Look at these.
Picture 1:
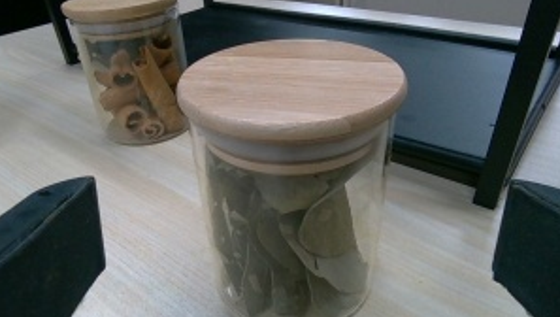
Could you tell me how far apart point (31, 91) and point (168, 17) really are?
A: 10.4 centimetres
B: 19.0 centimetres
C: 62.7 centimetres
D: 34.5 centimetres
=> B
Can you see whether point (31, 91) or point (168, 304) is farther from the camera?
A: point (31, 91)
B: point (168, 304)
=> A
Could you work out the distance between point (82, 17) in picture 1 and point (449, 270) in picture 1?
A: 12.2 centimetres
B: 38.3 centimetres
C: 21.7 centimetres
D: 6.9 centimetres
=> C
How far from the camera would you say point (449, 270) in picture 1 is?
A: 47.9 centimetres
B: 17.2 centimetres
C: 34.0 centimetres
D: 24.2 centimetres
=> B
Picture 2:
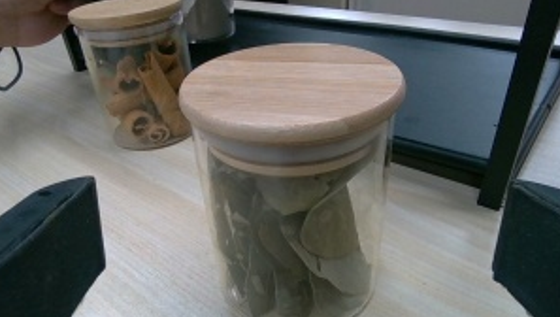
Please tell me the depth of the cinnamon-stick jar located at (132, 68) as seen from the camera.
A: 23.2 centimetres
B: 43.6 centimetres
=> A
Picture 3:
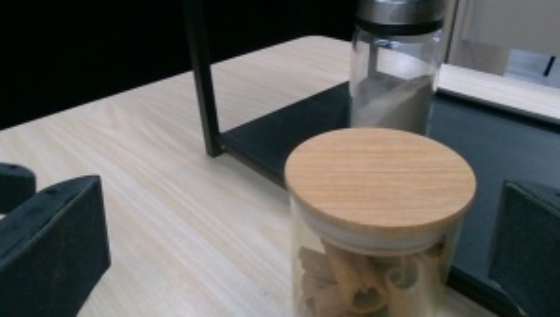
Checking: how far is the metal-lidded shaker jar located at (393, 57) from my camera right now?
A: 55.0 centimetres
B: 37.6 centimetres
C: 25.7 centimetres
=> C
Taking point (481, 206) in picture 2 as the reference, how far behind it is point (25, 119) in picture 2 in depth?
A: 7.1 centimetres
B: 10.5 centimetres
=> B
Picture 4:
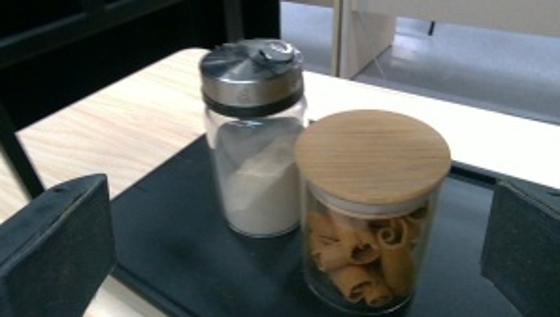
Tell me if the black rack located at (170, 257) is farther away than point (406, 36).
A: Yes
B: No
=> B
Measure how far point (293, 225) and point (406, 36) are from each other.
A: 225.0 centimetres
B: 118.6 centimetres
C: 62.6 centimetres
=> A
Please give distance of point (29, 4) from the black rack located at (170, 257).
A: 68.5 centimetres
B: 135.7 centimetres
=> A
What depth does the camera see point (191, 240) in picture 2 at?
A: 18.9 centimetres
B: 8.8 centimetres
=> A
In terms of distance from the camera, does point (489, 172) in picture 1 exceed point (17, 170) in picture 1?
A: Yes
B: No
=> B
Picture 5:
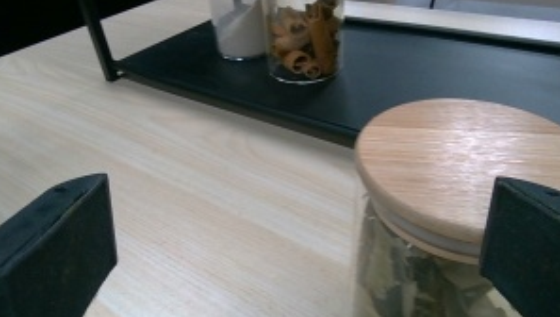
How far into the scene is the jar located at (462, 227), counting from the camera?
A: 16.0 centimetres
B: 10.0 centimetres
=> B
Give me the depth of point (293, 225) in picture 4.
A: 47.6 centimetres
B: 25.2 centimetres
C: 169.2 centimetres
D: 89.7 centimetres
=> B
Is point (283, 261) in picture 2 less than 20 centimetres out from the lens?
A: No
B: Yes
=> B
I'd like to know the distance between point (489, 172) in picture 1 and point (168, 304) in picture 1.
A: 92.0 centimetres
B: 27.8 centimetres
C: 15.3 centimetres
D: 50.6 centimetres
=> C
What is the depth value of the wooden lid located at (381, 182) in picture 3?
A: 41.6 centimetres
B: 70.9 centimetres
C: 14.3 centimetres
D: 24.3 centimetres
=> C
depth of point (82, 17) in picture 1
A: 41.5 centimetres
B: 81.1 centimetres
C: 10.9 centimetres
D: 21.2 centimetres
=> D
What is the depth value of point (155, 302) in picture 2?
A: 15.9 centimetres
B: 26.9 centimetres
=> A
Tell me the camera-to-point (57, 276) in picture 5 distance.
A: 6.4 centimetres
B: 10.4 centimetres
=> A
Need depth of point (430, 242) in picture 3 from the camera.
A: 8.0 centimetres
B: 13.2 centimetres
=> B
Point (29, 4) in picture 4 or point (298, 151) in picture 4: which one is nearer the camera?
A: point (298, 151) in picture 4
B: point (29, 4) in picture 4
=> A
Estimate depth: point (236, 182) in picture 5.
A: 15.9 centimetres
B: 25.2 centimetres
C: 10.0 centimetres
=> B
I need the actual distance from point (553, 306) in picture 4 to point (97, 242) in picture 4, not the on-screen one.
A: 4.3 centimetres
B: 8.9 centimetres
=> B
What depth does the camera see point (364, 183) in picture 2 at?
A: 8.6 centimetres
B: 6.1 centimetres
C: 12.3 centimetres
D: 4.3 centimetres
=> C
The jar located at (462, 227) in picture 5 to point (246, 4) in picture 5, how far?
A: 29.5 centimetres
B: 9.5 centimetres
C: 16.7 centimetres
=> A
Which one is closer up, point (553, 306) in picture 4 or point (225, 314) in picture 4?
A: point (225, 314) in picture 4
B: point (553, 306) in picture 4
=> B
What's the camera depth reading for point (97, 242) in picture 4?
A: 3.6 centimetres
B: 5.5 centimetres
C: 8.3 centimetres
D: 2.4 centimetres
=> C
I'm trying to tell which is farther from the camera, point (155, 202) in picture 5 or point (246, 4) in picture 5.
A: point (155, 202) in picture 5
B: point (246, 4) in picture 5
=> B
